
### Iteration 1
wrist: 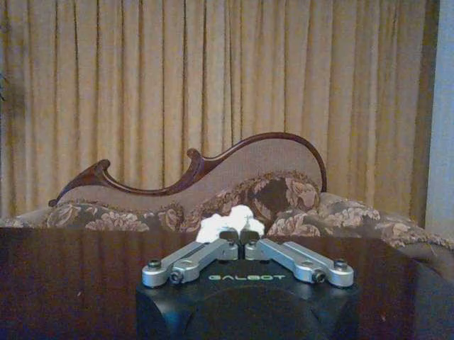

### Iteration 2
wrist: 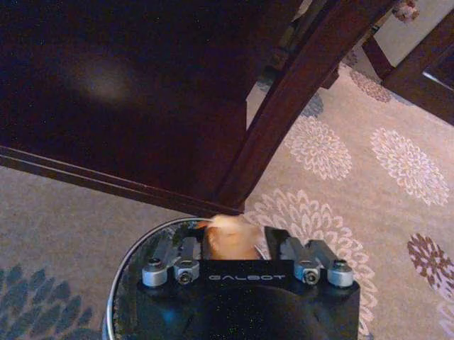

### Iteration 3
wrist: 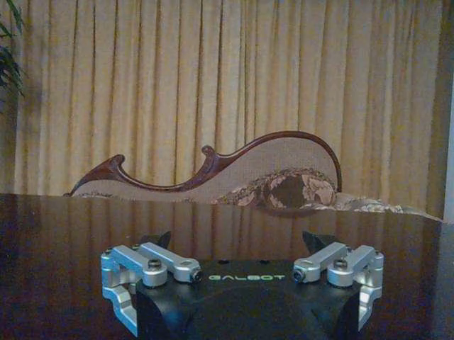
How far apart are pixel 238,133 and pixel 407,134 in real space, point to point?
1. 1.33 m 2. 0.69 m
1. 1.33 m
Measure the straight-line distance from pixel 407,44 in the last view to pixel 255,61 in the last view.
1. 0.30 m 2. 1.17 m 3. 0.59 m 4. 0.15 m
2. 1.17 m
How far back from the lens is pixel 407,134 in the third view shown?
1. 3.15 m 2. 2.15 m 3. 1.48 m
2. 2.15 m
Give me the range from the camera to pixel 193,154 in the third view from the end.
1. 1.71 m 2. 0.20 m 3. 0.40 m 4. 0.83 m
1. 1.71 m
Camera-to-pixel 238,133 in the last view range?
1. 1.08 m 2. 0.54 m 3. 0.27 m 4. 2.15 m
4. 2.15 m
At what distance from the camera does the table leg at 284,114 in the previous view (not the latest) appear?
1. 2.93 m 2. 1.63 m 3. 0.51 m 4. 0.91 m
3. 0.51 m
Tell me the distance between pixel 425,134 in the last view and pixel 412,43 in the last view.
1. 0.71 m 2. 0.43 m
1. 0.71 m
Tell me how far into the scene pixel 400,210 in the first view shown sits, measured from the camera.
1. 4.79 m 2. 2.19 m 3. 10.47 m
2. 2.19 m
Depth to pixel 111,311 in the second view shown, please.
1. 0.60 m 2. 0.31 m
2. 0.31 m
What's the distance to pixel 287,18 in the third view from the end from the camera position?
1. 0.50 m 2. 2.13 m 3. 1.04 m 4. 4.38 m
2. 2.13 m
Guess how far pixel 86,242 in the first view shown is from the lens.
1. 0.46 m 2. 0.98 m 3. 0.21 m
1. 0.46 m
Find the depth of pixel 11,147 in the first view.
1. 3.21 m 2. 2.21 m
2. 2.21 m
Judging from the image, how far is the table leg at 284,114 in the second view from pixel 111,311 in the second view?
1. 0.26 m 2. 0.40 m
2. 0.40 m
